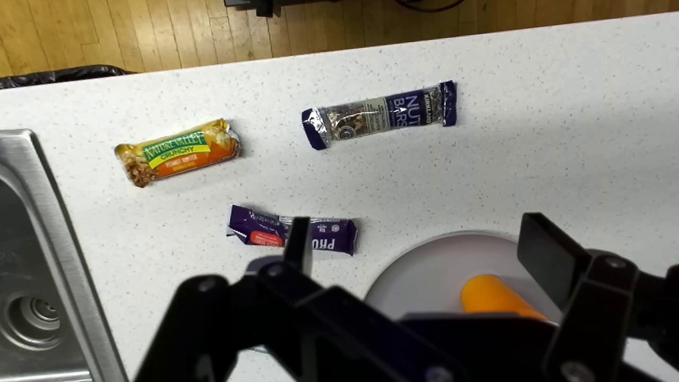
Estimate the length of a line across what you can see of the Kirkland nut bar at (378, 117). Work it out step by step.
Actual size ≈ 16.0 cm
Edges: (305, 132), (456, 102)
Size in pixels = √((456 − 305)² + (132 − 102)²) = 154 px
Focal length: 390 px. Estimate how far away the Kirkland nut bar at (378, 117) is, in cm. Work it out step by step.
Depth = focal length × actual size / size in pixels = 390 × 16.0 / 154 = 40.5 cm
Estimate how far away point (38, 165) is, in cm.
43.1
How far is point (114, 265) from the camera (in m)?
0.473
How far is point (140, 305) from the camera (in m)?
0.491
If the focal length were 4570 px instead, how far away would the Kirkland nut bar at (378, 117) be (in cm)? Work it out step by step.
Depth = focal length × actual size / size in pixels = 4570 × 16.0 / 154 = 474.8 cm
